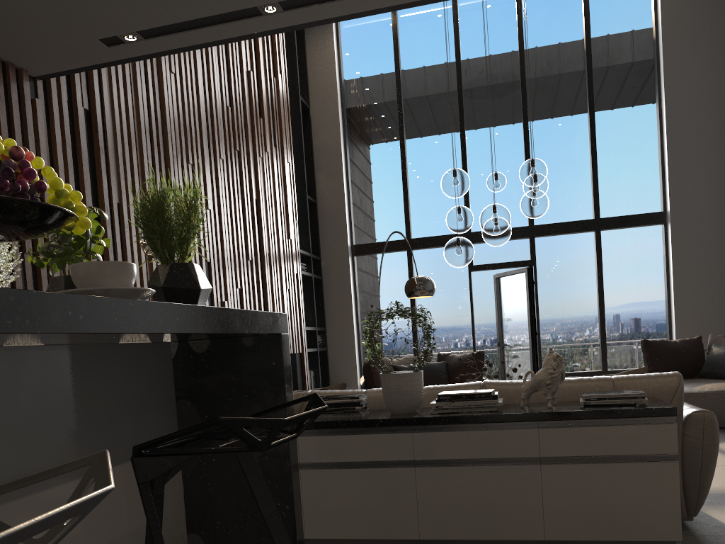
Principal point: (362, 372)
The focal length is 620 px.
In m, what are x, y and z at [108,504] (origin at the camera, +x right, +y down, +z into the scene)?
(-0.53, 0.27, 1.29)

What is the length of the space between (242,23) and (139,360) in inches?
90.2

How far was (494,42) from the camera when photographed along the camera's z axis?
8.59 m

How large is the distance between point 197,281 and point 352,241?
7.95 metres

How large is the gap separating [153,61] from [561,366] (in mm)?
3749

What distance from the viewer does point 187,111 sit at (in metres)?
5.03

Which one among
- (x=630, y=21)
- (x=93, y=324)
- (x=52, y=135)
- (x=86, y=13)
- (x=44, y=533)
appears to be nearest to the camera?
(x=93, y=324)

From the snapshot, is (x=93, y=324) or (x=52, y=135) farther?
(x=52, y=135)

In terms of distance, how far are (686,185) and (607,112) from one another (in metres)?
1.45

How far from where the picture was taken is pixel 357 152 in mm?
9121

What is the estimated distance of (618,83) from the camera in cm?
826

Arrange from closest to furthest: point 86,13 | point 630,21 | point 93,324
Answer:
point 93,324
point 86,13
point 630,21

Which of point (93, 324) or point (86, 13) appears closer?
point (93, 324)

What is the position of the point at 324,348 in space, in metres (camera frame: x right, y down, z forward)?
(-0.55, -0.36, 8.99)

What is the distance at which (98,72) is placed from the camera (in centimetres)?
396

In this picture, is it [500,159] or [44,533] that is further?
[500,159]

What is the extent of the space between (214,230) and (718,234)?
632 centimetres

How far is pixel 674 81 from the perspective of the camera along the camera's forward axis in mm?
7864

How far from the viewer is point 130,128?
423 centimetres

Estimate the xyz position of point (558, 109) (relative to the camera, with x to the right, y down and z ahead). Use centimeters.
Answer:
(268, -359, 845)

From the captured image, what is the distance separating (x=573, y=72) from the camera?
838 centimetres

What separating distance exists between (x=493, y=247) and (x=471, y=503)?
647cm

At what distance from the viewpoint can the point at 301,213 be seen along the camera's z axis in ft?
28.2
